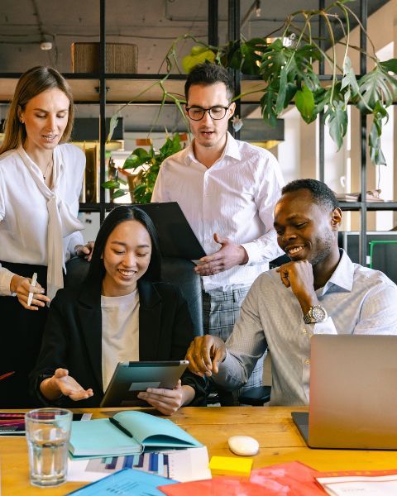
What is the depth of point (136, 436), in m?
1.36
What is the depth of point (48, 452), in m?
1.16
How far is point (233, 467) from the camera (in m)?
1.26
